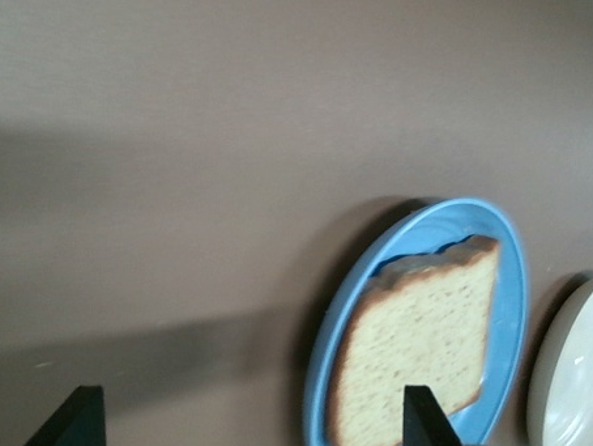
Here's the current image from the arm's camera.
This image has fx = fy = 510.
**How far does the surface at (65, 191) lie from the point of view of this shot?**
Roughly 0.178 metres.

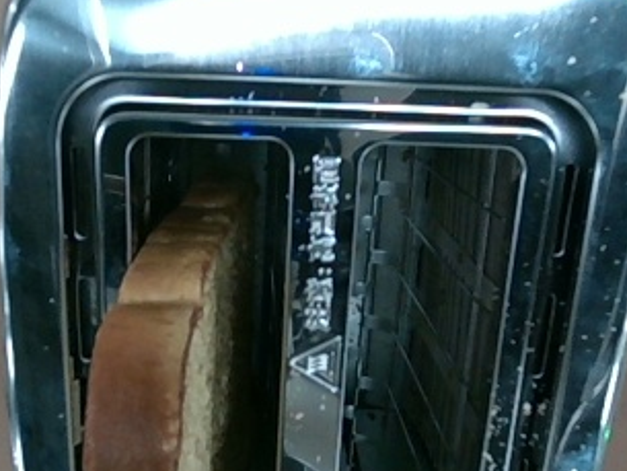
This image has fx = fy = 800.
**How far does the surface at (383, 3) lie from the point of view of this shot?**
Roughly 0.170 metres.

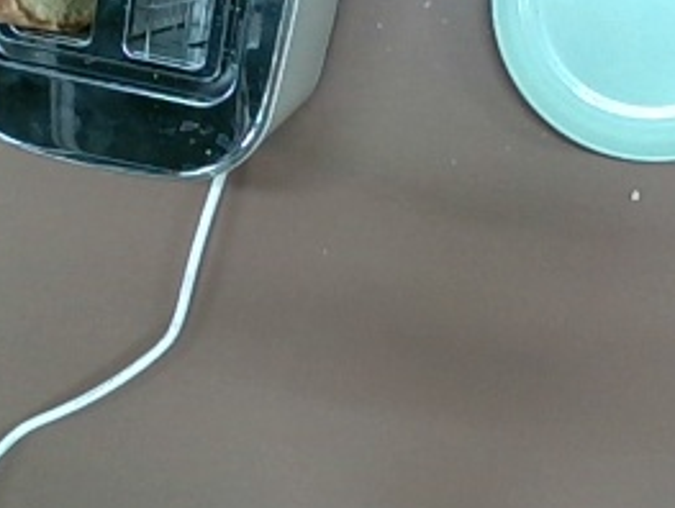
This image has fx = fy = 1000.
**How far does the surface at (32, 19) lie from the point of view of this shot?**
Roughly 0.427 metres.

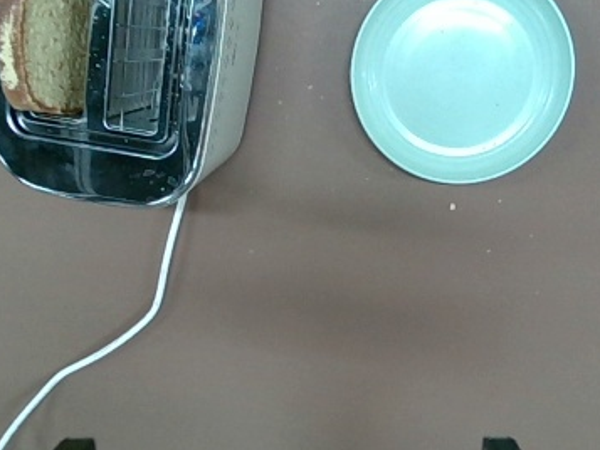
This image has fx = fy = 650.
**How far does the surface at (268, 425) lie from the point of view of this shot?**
Roughly 0.711 metres.

